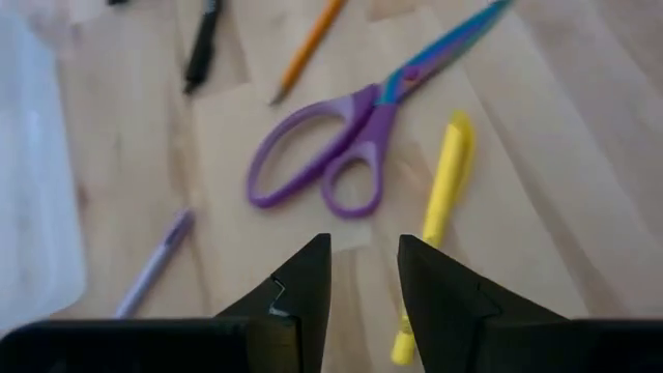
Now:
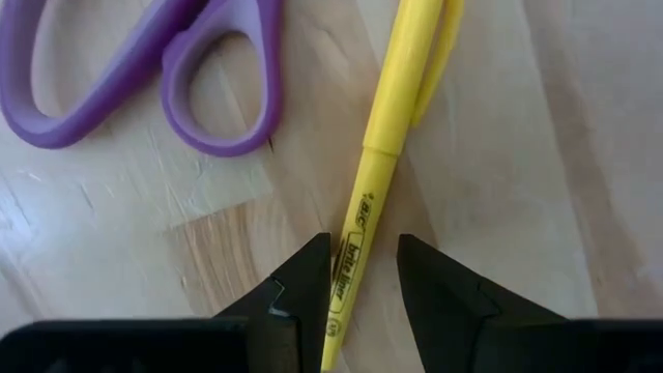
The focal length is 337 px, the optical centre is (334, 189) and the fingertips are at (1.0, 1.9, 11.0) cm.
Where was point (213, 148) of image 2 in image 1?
[343, 212]
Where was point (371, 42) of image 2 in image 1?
[429, 169]
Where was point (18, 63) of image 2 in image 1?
[255, 167]
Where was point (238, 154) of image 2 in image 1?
[356, 217]
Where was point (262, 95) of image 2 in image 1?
[373, 187]
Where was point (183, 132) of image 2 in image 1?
[329, 202]
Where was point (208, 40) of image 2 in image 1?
[348, 161]
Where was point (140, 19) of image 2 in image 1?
[317, 151]
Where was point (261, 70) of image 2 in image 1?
[373, 175]
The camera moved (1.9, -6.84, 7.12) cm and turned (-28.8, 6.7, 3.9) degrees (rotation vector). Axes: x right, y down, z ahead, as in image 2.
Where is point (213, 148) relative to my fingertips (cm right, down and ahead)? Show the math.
In image 1: (343, 212)
Lens distortion: small
Corrected for the turn = (343, 212) rotated by (28.8, -6.7, -3.9) degrees = (297, 33)
Shift in y = 33 - 148 = -115 px
Pixels from centre = 33 - 189 = -156 px
Depth = (focal length * move down - pixels from centre * move ahead) / shift = (337 * (-6.84) - (-156) * 7.12) / (-115) = (-2305.08 - (-1110.72)) / (-115) = -1194.36 / (-115) = 10.4 cm
Right of the camera = (x - centre x) * depth / focal length = (213 - 334) * 10.4 / 337 = -3.7 cm
Down from the camera = (y - centre y) * depth / focal length = (148 - 189) * 10.4 / 337 = -1.3 cm
From the fingertips = (right, down, depth) - fingertips = (-3.7, -1.3, 10.4) - (1.0, 1.9, 11.0) = (-4.7, -3.2, -0.6) cm
Would the fingertips close on that exact spot? no
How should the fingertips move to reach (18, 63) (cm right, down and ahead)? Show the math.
In image 1: (255, 167)
Lens distortion: small
Corrected for the turn = (255, 167) rotated by (28.8, -6.7, -3.9) degrees = (184, -22)
Shift in x = 184 - 18 = 166 px
Pixels from centre = 184 - 334 = -150 px
Depth = (focal length * move right - pixels from centre * move ahead) / shift = (337 * 1.9 - (-150) * 7.12) / 166 = (640.3 - (-1068)) / 166 = 1708.3 / 166 = 10.3 cm
Right of the camera: about -9.8 cm
Down from the camera: about -3.9 cm
From the fingertips = (right, down, depth) - fingertips = (-9.8, -3.9, 10.3) - (1.0, 1.9, 11.0) = (-10.8, -5.8, -0.7) cm
Would the fingertips close on that exact spot? no
